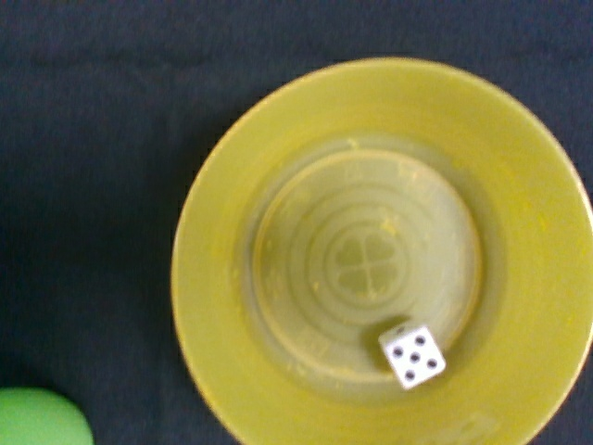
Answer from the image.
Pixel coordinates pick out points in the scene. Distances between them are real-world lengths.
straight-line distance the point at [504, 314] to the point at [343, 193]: 7.0 cm
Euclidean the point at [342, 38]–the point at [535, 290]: 11.0 cm
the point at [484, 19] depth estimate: 20.5 cm
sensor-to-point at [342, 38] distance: 20.6 cm
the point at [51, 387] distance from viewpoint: 20.8 cm
